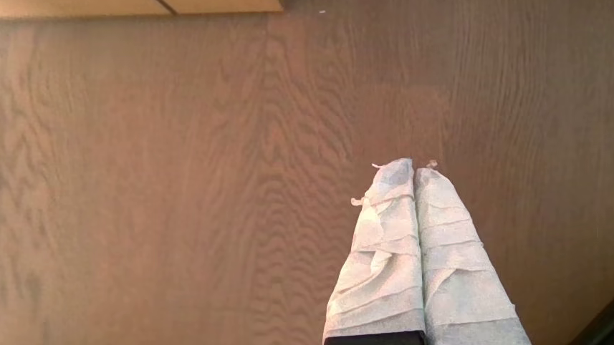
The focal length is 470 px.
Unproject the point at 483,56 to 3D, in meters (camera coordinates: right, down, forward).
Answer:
(0.253, -0.166, 0.647)

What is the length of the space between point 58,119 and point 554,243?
0.76 metres

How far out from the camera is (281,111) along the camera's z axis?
0.70 meters

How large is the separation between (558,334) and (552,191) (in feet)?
0.66

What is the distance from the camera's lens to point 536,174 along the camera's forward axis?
2.043 ft

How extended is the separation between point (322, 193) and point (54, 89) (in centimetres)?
44.1

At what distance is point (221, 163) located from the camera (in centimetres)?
70.7

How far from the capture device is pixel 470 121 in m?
0.65

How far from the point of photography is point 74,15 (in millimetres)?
748

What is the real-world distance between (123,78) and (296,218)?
0.34m

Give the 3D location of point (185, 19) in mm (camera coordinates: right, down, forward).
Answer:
(-176, -227, 732)

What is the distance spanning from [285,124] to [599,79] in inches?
17.75

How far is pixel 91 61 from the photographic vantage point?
754mm

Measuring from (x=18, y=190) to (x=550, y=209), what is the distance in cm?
79.6

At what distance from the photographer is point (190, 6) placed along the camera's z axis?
27.34 inches

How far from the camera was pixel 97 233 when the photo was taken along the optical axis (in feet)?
2.43

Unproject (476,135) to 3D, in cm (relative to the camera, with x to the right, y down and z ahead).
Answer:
(24.2, -5.3, 64.2)

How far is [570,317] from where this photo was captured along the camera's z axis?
601 mm
